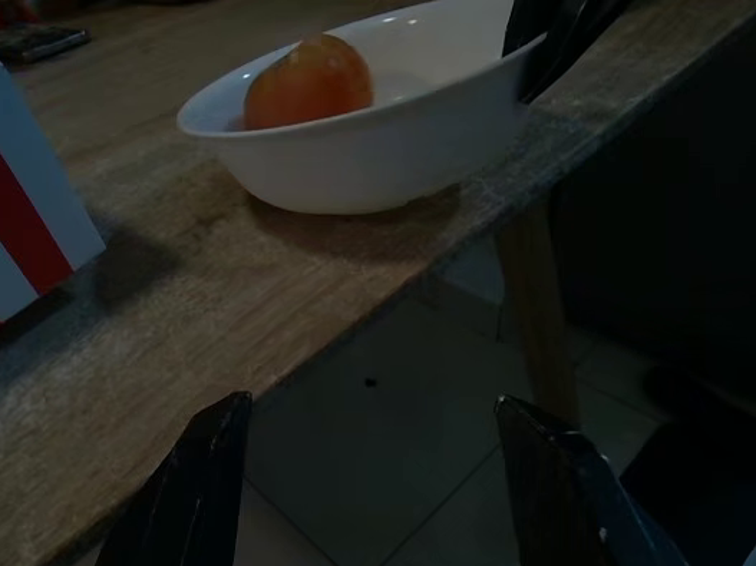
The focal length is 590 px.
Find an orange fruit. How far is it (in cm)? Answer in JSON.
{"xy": [323, 79], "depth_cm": 24.1}
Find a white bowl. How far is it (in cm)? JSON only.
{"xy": [446, 113], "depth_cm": 19.8}
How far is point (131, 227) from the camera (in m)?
0.271
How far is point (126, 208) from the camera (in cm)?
28.7
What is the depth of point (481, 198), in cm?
24.5
